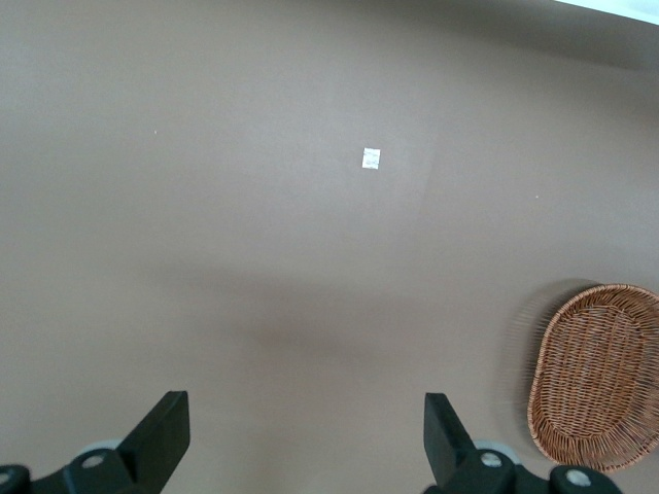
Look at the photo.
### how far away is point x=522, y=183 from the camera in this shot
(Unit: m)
I'd say 0.599 m.

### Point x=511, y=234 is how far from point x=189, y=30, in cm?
They're about 55.5 cm apart.

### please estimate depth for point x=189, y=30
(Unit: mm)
Roughly 557 mm from the viewpoint.

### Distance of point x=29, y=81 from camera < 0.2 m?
No

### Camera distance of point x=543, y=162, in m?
About 0.596 m from the camera.

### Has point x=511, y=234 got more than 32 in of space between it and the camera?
No

